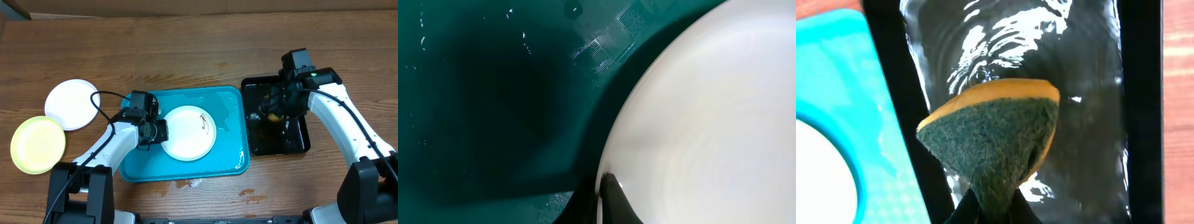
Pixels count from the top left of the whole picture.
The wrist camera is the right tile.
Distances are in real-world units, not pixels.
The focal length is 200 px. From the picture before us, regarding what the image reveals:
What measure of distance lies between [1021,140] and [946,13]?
141mm

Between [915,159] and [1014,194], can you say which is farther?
[915,159]

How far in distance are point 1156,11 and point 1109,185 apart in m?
0.144

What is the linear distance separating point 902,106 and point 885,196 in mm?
135

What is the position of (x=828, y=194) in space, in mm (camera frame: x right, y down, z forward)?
(-201, 102, 244)

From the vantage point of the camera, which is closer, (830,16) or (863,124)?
(830,16)

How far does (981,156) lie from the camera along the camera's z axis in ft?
0.242

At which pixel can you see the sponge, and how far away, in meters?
(992, 136), 0.074 meters

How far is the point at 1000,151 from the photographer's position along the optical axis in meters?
0.073

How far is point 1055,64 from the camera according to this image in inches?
6.55

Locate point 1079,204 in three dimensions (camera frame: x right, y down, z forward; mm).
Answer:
(84, 91, 194)

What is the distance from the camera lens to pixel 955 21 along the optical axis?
17.0 centimetres

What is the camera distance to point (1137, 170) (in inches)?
6.53

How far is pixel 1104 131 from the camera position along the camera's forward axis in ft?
0.569

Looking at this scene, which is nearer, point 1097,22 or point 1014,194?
point 1014,194

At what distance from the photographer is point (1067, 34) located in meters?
0.160

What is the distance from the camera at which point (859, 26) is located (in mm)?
179

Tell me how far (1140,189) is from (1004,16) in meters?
0.182
